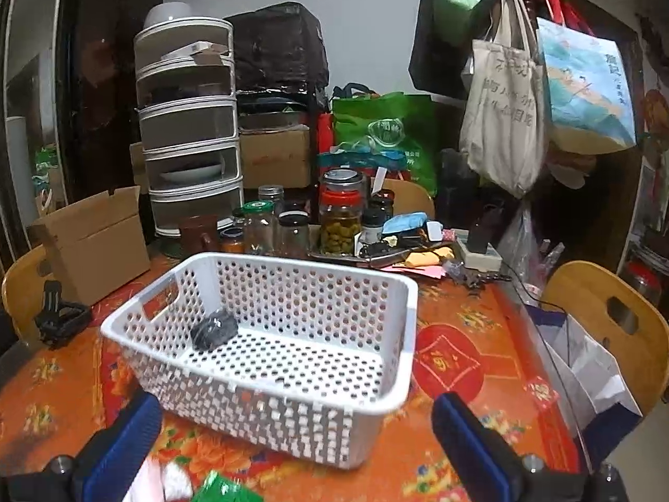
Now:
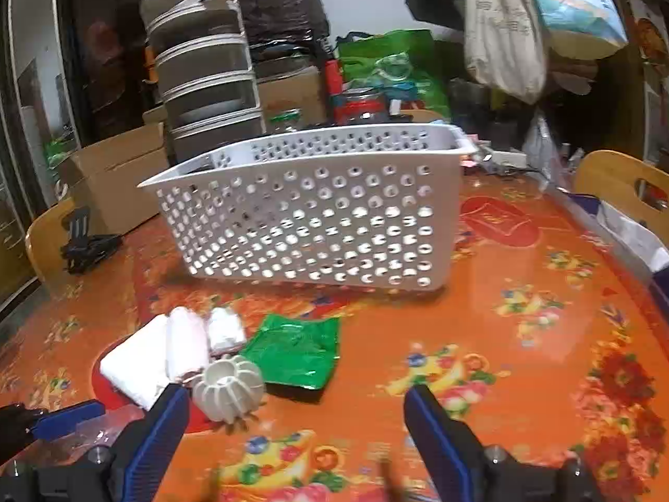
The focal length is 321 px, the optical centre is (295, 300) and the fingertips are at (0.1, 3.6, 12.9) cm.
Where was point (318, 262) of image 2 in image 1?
[256, 432]
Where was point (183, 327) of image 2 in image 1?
[144, 480]
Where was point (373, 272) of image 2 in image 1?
[301, 448]
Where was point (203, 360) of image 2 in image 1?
out of view
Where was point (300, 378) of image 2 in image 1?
out of view
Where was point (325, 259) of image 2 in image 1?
[261, 435]
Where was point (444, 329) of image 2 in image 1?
out of view
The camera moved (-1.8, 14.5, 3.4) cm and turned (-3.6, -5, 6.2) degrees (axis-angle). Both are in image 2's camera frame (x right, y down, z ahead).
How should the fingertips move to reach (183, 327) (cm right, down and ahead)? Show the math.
Same point in image 1: (144, 480)
Lens distortion: too large to triangulate
Depth ≈ 23.7 cm
Right of the camera ≈ -8.6 cm
Down from the camera ≈ 2.1 cm
Offset = (right, down, depth) − fingertips = (-8.6, 2.1, 23.7) − (0.1, 3.6, 12.9) = (-8.7, -1.5, 10.8) cm
Would the fingertips close on that exact spot? no
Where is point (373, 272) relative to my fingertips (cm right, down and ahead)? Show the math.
Same point in image 1: (301, 448)
Lens distortion: too large to triangulate
Depth ≈ 25.4 cm
Right of the camera = (x − centre x) × depth / focal length = (373 − 295) × 25.4 / 321 = 6.2 cm
Down from the camera = (y − centre y) × depth / focal length = (272 − 300) × 25.4 / 321 = -2.2 cm
Offset = (right, down, depth) − fingertips = (6.2, -2.2, 25.4) − (0.1, 3.6, 12.9) = (6.1, -5.8, 12.5) cm
Would the fingertips close on that exact spot? no
